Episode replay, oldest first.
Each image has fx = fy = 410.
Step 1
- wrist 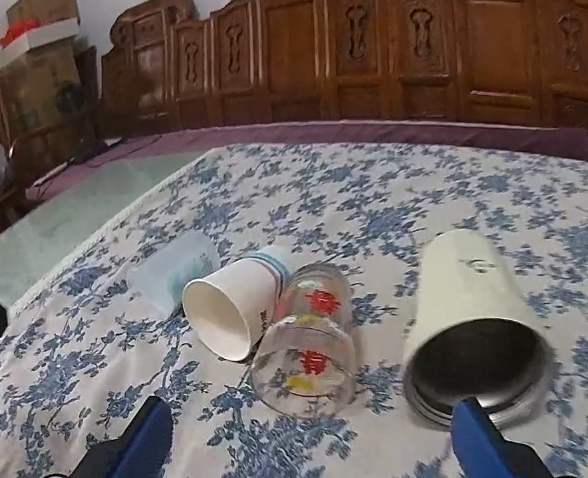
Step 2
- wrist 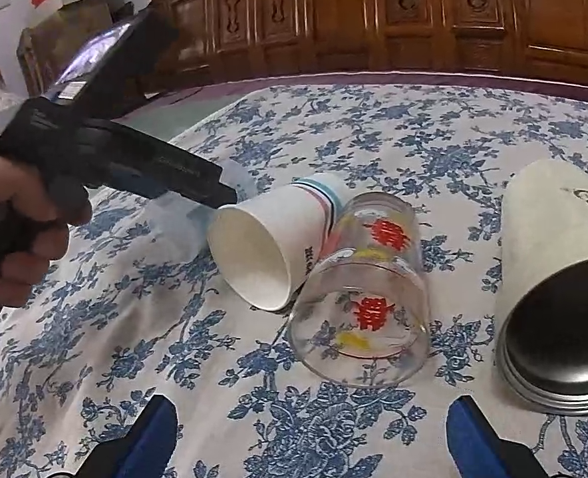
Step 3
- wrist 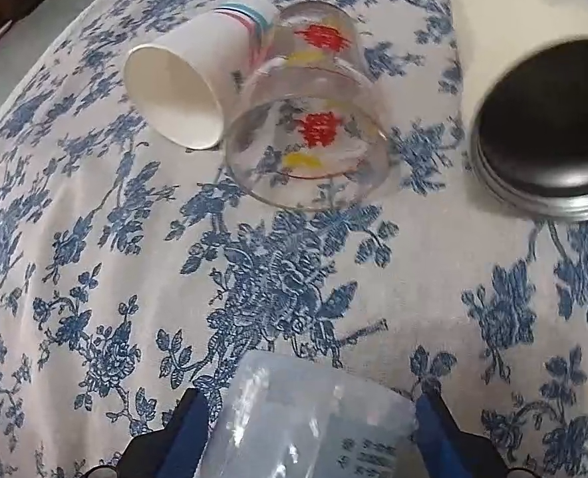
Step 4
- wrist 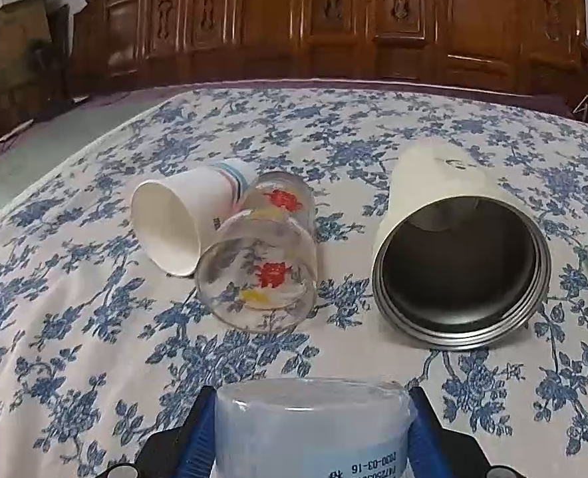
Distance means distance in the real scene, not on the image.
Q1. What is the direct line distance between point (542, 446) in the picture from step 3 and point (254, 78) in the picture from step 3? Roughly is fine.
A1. 18 centimetres.

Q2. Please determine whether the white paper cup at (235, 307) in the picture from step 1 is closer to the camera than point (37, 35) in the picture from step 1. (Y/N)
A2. Y.

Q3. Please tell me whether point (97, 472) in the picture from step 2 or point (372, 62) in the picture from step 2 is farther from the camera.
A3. Point (372, 62) in the picture from step 2.

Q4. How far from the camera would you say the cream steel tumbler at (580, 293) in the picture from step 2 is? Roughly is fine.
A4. 16 centimetres.

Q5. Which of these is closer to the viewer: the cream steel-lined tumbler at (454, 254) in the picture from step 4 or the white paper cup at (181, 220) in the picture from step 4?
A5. The cream steel-lined tumbler.

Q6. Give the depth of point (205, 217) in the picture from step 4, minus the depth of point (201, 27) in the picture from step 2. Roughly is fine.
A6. -131 centimetres.

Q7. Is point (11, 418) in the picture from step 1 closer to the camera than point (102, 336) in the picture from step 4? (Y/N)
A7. N.

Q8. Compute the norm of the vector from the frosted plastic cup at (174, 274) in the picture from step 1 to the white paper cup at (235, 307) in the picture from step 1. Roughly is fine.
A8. 12 centimetres.

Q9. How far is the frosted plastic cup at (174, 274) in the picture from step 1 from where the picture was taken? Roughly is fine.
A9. 38 centimetres.

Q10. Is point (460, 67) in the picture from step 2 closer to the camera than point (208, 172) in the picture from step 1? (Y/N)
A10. N.

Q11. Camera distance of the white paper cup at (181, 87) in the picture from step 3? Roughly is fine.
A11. 21 centimetres.

